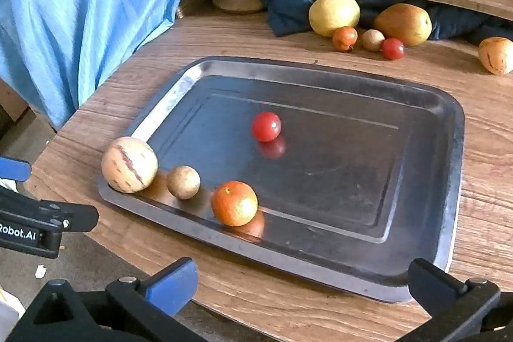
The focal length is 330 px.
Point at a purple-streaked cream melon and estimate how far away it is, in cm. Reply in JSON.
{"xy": [129, 171], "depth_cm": 23.2}
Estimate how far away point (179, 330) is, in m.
0.064
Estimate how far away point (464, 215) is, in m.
0.210
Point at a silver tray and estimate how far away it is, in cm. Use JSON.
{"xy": [437, 162], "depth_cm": 23.9}
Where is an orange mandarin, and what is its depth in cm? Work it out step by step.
Pixel: (234, 203)
Opposite edges: (221, 185), (249, 222)
Span in the image = √((249 - 221)² + (222 - 185)²) = 46 px
Real span ≈ 3.2 cm
Depth = focal length × real span / span in the image = 330 × 3.2 / 46 = 23.0 cm
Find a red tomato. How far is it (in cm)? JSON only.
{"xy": [266, 126], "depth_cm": 26.4}
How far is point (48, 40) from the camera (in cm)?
31.2
